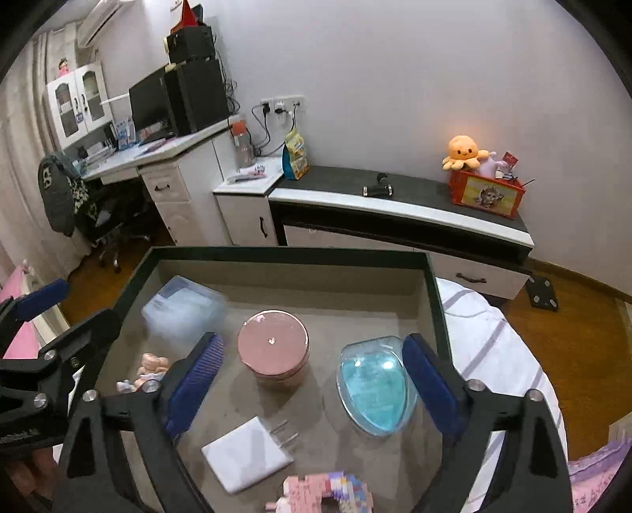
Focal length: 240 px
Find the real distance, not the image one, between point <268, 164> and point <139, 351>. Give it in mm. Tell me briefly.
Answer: About 1152 millimetres, straight-line.
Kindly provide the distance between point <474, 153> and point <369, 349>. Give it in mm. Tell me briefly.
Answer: About 970 millimetres, straight-line.
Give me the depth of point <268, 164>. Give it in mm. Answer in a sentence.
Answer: I'd estimate 1160 millimetres.
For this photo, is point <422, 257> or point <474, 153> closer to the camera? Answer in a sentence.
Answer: The nearer one is point <422, 257>.
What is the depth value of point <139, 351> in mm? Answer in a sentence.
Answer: I'd say 197 millimetres.
